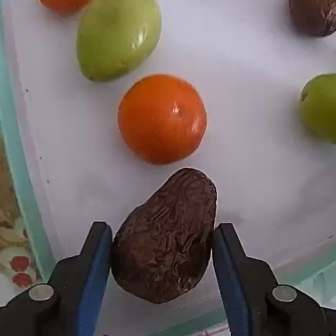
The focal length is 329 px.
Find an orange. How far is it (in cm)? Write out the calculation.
Position in the image: (162, 118)
Opposite edges: (148, 76), (176, 162)
Size in pixels = sqrt((176 - 148)**2 + (162 - 76)**2) = 90 px
Physical size ~ 3.8 cm
Depth = focal length * physical size / size in pixels = 329 * 3.8 / 90 = 13.9 cm
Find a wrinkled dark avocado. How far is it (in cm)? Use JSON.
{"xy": [164, 236], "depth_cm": 11.1}
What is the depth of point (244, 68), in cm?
17.8
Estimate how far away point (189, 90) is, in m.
0.137
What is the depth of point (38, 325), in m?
0.065
